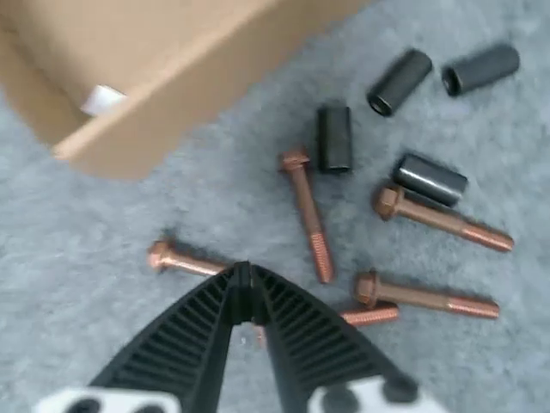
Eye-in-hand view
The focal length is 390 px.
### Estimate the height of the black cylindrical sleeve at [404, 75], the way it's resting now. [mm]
17

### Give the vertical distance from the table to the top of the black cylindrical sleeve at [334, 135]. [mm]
17

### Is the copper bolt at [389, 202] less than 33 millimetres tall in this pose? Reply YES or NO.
YES

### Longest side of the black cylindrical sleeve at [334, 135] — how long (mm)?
37

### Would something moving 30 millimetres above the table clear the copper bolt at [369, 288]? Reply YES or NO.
YES

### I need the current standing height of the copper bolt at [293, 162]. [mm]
16

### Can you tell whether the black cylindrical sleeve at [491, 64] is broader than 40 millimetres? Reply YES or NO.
NO

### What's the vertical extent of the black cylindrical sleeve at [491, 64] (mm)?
17

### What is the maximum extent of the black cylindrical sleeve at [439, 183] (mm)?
35

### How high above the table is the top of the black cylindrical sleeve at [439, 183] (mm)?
17

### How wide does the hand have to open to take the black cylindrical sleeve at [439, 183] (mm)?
17

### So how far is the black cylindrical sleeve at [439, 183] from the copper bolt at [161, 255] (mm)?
149

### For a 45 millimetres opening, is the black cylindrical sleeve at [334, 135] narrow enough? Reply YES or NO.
YES

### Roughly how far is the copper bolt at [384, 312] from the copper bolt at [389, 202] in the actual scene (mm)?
57

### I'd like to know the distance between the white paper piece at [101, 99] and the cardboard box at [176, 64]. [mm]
93

